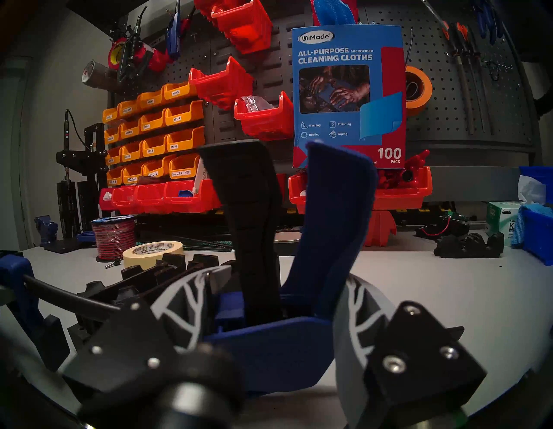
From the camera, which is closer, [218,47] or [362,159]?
[362,159]

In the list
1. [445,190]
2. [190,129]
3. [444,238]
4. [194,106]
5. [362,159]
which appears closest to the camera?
[362,159]

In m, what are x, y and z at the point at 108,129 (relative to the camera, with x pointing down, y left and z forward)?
(-0.294, 0.582, 0.659)

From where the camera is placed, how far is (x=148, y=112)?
0.631 metres

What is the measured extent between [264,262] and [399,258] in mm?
329

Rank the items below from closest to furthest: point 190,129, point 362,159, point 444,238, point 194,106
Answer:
point 362,159 < point 444,238 < point 194,106 < point 190,129

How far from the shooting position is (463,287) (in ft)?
0.714

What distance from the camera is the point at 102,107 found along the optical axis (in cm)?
85.9

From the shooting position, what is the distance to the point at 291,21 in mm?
500

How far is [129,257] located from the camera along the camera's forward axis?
1.145ft

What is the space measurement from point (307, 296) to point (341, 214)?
1.75 inches

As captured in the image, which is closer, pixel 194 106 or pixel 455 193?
pixel 455 193

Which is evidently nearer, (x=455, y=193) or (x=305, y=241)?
(x=305, y=241)

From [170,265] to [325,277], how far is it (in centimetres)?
20.7

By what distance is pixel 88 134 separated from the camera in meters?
0.591

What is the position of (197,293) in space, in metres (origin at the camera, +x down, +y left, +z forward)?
(0.034, 0.031, 0.085)

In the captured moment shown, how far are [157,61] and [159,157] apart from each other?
11.99 inches

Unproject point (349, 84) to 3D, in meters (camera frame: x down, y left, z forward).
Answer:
(-0.201, -0.120, 0.307)

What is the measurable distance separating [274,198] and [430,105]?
0.580 m

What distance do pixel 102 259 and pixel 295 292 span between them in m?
0.483

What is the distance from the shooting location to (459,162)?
0.444 metres

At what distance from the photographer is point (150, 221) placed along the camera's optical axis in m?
0.685

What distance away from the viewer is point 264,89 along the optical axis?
55.1 cm
